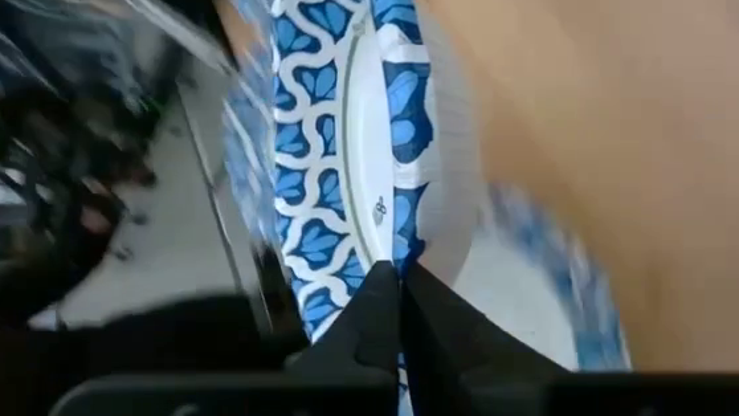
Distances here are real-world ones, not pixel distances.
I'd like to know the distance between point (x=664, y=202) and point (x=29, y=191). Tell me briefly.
~685 mm

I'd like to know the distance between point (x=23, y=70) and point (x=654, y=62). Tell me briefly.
~766 mm

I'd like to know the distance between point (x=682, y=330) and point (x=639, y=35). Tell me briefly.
~146 mm

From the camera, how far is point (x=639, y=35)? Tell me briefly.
That's 211 mm.

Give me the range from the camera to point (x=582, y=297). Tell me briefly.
About 218 mm.

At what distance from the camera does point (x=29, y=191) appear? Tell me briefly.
Looks like 554 mm.

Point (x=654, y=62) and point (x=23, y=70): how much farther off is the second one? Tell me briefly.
By about 399 mm.

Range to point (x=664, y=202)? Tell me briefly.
Its depth is about 209 mm.

